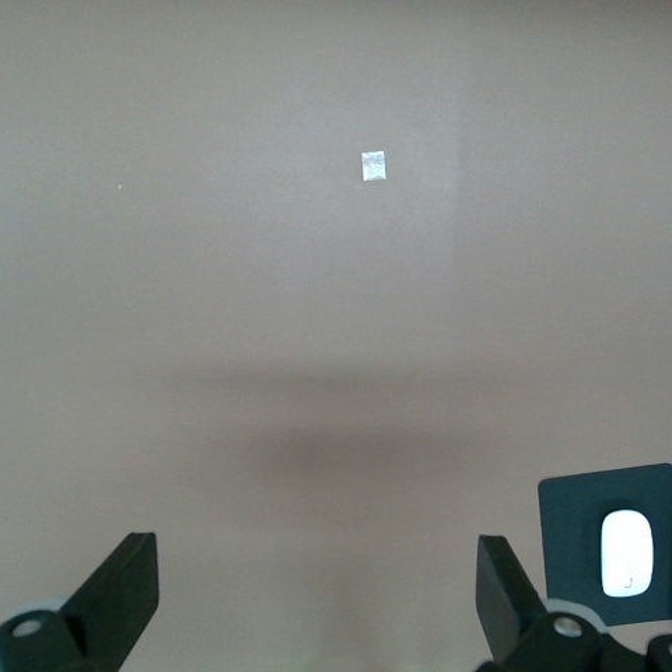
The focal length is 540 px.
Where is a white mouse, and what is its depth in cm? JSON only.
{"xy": [626, 539], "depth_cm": 63.7}
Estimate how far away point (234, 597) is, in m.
0.675
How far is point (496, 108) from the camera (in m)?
0.570
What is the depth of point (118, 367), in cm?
62.8
